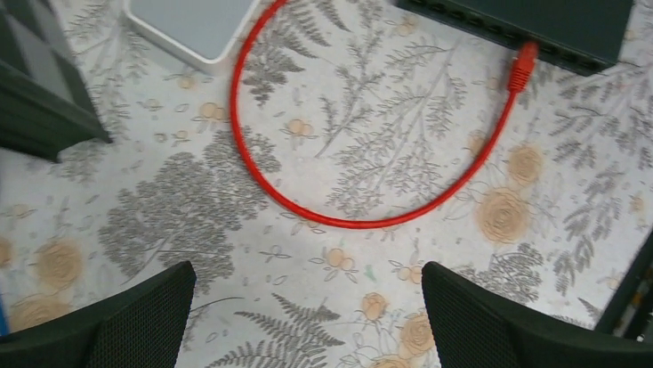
### How far left or right of the fingertips is the red plug, in cm?
right 14.9

### Project the fingertip-to-red plug vector onto the approach axis: how long is it, in cm?
17.2

